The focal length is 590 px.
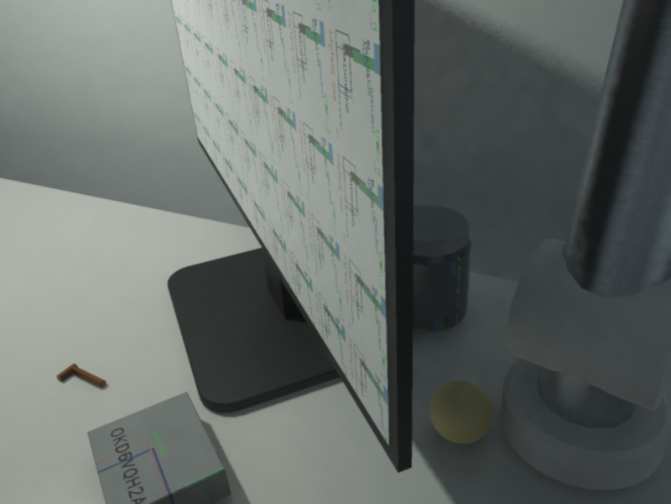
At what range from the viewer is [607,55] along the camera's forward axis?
0.606m

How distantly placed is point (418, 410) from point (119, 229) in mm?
458

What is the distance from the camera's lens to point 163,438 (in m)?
0.405

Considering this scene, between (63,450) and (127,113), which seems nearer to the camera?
(63,450)

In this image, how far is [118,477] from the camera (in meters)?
0.379

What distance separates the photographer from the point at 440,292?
1.621 ft

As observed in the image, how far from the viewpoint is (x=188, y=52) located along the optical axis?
0.621m

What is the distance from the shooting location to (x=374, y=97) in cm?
21.4

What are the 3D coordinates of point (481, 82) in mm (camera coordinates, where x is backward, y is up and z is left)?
(-678, 194, -167)

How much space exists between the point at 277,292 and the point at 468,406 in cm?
21.4

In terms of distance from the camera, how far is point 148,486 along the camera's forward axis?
37.2cm

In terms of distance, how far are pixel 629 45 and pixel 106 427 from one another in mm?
405

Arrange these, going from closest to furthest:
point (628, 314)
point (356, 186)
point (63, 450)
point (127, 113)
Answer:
point (356, 186) → point (628, 314) → point (63, 450) → point (127, 113)

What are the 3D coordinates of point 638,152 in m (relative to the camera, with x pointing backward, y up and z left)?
(-0.311, 0.052, -0.159)

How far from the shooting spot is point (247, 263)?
0.624m

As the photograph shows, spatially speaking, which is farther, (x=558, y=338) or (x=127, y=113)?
(x=127, y=113)

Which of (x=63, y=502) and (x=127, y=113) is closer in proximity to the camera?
(x=63, y=502)

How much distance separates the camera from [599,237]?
1.092 ft

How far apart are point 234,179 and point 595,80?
0.391m

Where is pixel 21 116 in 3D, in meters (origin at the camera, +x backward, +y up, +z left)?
(-1.082, 0.248, 0.575)

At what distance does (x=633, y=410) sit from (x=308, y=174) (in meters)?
0.263

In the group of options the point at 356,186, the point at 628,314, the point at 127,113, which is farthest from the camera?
the point at 127,113

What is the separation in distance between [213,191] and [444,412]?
2.137 feet
